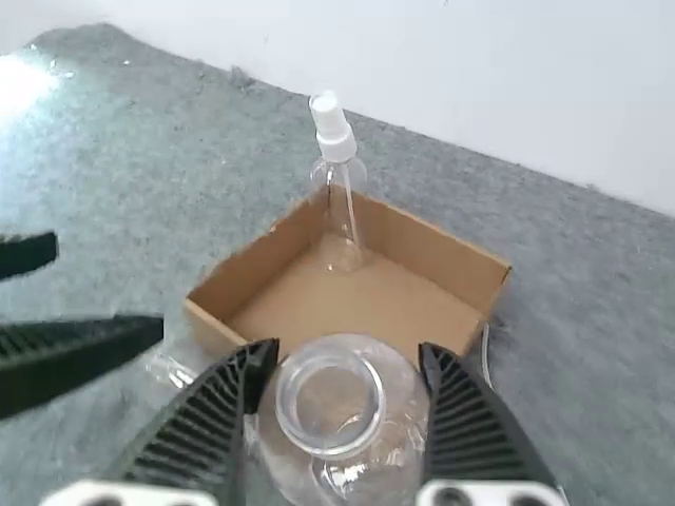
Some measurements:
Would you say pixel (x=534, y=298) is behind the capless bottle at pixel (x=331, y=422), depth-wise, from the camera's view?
Yep.

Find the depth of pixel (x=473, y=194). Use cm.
45.1 cm.

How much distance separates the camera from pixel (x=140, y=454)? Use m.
0.083 m.

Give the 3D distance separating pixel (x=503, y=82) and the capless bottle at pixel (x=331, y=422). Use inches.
16.0 in.

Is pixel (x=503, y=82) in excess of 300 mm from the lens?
Yep.

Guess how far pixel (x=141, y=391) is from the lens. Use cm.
31.1 cm.

